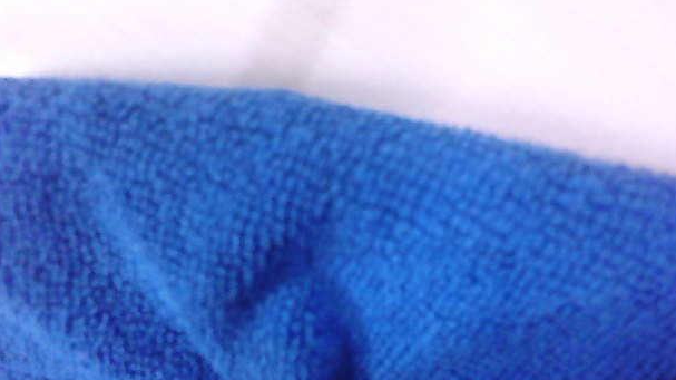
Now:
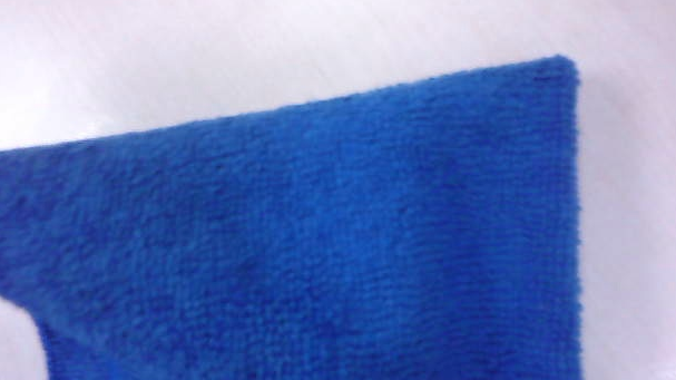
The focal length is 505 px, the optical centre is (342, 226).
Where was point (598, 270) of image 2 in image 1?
out of view
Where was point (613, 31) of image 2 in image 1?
out of view
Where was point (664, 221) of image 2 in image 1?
out of view
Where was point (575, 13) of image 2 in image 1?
out of view
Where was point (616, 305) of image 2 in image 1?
out of view
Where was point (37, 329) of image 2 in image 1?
out of view
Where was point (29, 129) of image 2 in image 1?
out of view
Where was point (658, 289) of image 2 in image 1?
out of view
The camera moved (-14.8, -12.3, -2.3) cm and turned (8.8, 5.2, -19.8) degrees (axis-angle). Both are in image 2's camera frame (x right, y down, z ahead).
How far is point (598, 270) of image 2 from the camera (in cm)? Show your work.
Match in image 1: out of view, so can't triangulate
Estimated depth: about 12.8 cm
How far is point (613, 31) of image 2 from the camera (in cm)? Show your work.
Match in image 1: out of view, so can't triangulate
Estimated depth: about 12.5 cm
